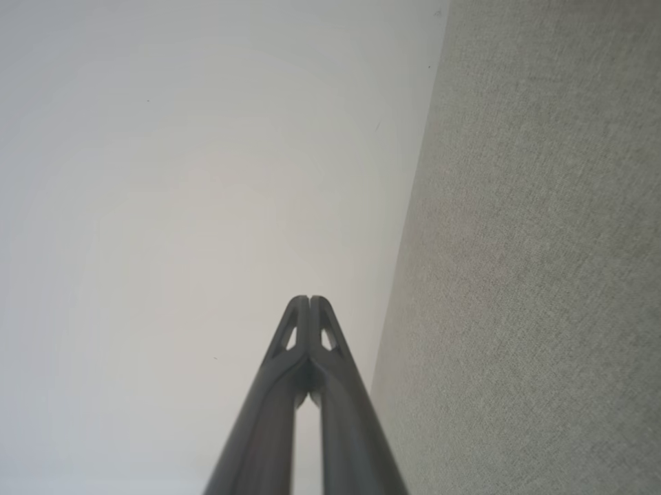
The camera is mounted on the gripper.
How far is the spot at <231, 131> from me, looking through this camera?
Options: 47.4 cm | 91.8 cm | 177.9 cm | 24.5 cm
47.4 cm
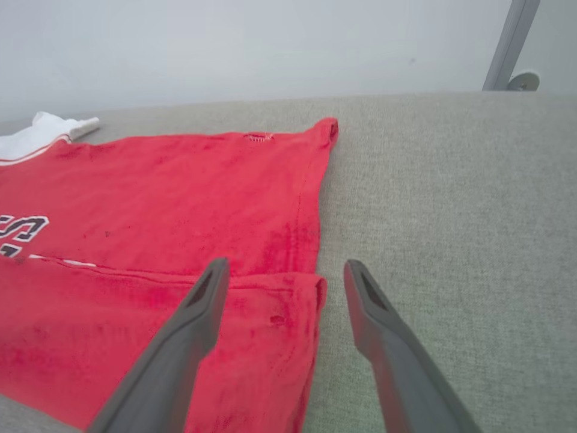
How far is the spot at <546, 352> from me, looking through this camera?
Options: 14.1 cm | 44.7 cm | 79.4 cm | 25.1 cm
14.1 cm
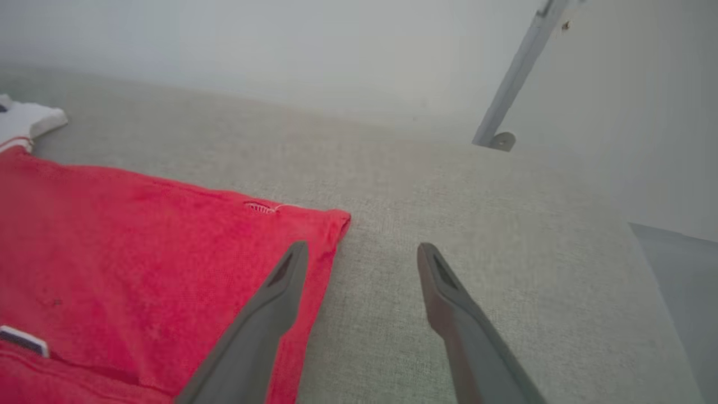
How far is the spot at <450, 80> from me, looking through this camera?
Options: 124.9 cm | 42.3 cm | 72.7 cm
42.3 cm
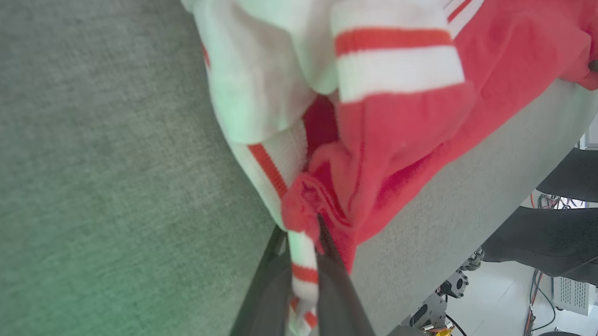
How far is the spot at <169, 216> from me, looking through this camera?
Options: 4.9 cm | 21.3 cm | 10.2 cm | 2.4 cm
10.2 cm
